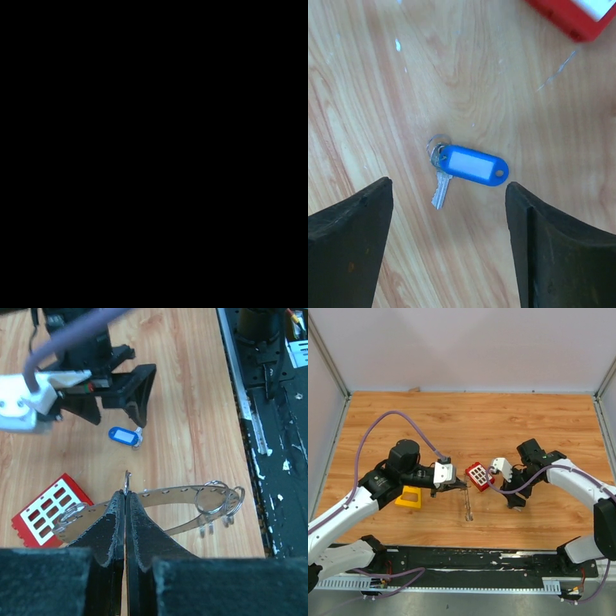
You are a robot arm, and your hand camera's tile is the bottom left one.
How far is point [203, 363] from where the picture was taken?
45.7 cm
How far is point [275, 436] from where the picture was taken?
39.3 cm
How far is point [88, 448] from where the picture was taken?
41.9 cm
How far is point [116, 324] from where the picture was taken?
51.7 cm
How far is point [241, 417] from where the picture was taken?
41.7 cm
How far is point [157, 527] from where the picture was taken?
9.8 cm
